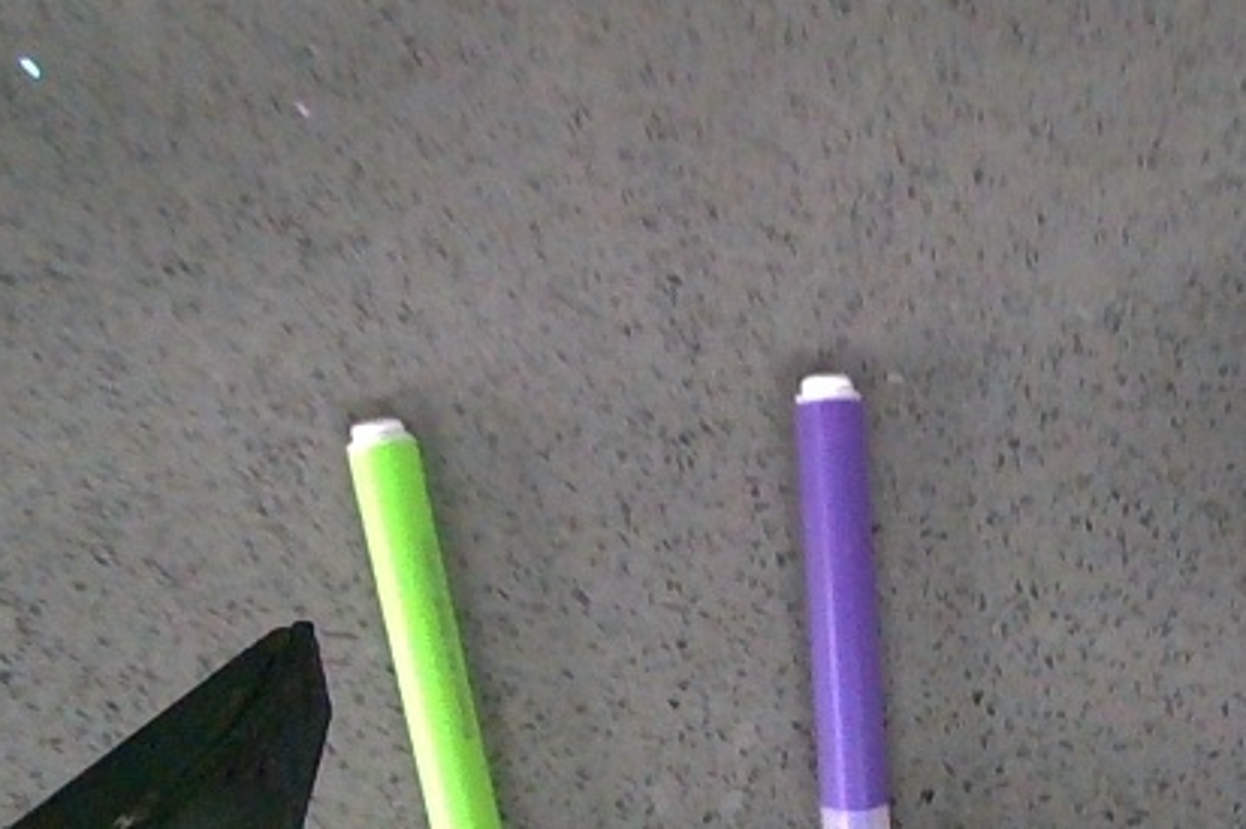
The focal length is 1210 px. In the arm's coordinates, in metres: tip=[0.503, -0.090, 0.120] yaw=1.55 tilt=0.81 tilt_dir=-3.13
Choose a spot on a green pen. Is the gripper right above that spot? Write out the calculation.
Green pen: at (384, 459)
Going straight down, the gripper lands at: (737, 740)
Gap right in the image ≈ -0.081 m
Gap up in the image ≈ 0.059 m
Image right, in the arm's axes = (cos(yaw), sin(yaw)) = (cos(1.55), sin(1.55)) = (0.021, 1.000)
Image up, in the arm's axes = (-sin(yaw), cos(yaw)) = (-1.000, 0.021)
Move = gap right · image right + gap up · image up = -0.081 · (0.021, 1.000) + 0.059 · (-1.000, 0.021) = (-0.061, -0.080) m
Target = tip + move = (0.503, -0.090) + (-0.061, -0.080) = (0.442, -0.170) m
Length of the move = √((-0.061)² + (-0.080)²) = 0.101 m
Lined up (within 0.02 m)? 0.101 ≥ 0.02, so no
